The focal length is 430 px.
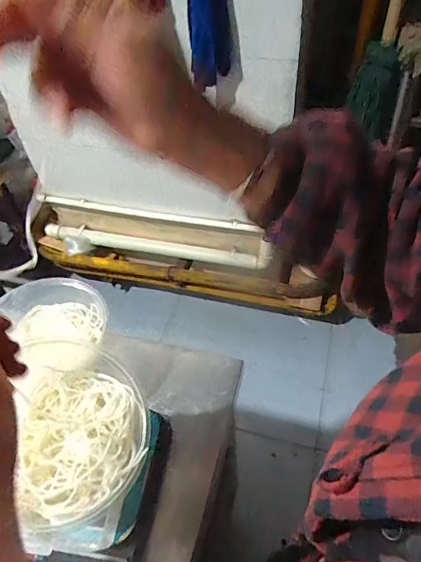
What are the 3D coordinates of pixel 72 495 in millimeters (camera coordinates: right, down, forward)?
(-124, 194, 396)

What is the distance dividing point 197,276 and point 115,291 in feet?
1.41

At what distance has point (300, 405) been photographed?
1.39m

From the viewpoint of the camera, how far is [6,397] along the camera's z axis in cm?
23.1

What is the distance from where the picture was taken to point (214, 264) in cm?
156.5

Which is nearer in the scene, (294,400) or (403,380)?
(403,380)

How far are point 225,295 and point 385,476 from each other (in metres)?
1.35

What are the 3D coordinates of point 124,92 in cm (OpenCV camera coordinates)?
(-4.8, -10.6, 24.4)

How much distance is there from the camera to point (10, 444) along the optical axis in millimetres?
220

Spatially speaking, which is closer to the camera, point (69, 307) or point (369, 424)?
point (369, 424)

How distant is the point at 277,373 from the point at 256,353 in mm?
101

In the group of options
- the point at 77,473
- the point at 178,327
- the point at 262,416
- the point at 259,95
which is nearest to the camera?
the point at 77,473

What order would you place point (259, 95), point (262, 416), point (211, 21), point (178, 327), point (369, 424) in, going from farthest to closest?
1. point (178, 327)
2. point (262, 416)
3. point (259, 95)
4. point (211, 21)
5. point (369, 424)

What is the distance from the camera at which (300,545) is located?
3.763ft

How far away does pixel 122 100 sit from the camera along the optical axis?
0.25m

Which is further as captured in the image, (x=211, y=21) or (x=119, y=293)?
(x=119, y=293)

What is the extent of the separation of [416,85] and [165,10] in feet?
2.00

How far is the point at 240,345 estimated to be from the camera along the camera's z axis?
4.934 feet

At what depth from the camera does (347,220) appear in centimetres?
30.7

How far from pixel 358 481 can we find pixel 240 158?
0.682 ft

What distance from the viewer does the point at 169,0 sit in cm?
99.0

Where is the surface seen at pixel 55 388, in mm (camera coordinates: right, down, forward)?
(-158, 110, 451)

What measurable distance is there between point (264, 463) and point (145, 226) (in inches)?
34.83
